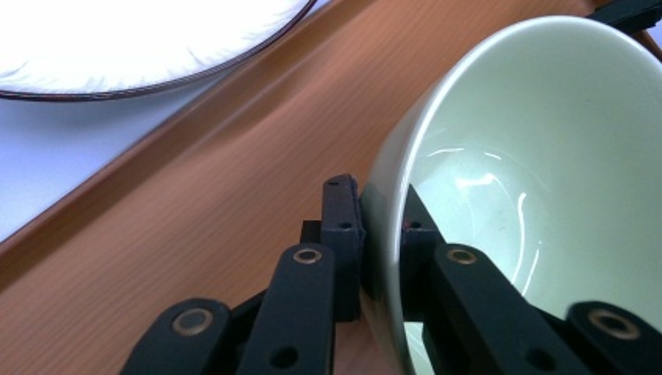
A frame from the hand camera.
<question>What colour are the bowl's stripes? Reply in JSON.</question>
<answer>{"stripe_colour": null, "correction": "The bowl has no stripes; it is plain."}</answer>
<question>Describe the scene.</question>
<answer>A gripper is holding the rim of a shiny, pale bowl above a brown surface with a wood-like grain. At the top left, part of a rounded white object with a dark edge is visible.</answer>
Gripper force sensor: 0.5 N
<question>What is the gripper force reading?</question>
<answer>0.5 N</answer>
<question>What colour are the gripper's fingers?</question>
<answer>The gripper's fingers are black.</answer>
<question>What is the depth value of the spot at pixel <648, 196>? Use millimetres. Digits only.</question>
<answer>154</answer>
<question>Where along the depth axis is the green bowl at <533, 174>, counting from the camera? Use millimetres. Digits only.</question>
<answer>180</answer>
